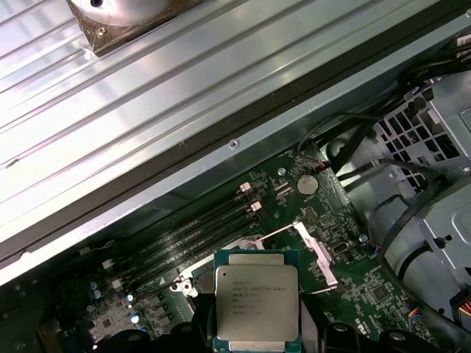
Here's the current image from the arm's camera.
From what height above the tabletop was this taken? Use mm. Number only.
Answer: 306
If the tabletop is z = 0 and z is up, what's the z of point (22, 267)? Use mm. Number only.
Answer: 166
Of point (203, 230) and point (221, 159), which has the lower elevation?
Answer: point (203, 230)
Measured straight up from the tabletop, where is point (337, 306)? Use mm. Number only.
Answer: 17
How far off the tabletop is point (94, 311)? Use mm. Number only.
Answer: 20
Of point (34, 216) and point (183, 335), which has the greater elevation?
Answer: point (183, 335)
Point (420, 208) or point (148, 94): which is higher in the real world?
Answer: point (420, 208)
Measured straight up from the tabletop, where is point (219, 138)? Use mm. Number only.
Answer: 167
